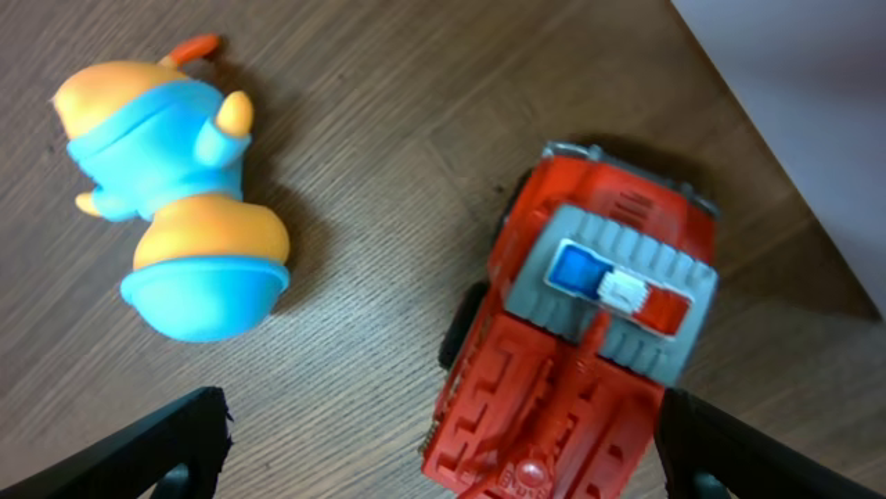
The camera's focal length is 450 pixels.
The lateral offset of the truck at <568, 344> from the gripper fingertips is 0.03 meters to the right.
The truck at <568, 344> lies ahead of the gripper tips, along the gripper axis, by 0.01 meters.
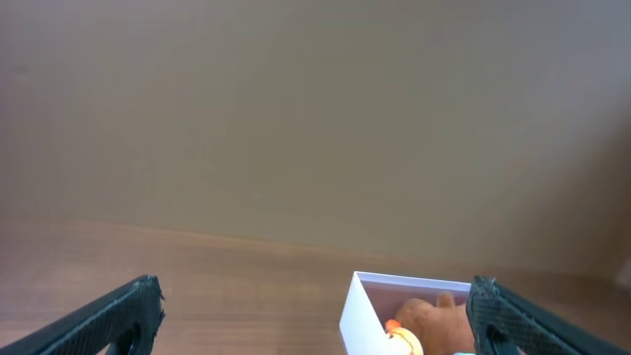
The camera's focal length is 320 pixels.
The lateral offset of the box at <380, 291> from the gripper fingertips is 0.09 meters to the right.
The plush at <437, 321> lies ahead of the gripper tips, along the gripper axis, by 0.21 meters.
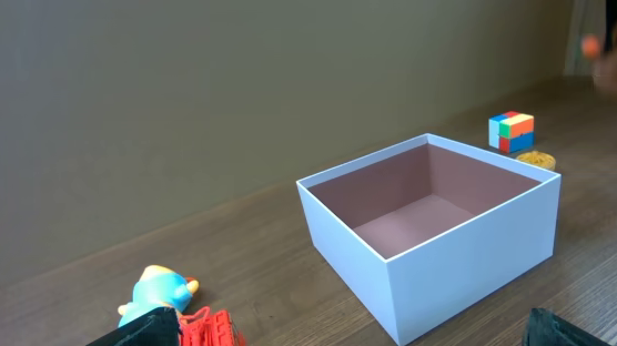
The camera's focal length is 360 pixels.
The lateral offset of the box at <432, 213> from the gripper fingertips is 0.10 meters to the right.
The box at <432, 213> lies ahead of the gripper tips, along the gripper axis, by 0.34 meters.
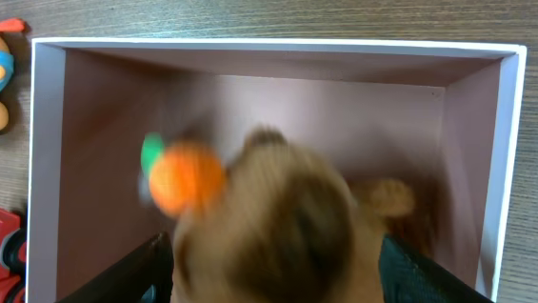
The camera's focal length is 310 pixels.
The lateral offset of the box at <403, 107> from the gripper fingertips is 0.07 meters to the right.
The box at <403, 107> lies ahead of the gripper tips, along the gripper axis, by 0.10 meters.
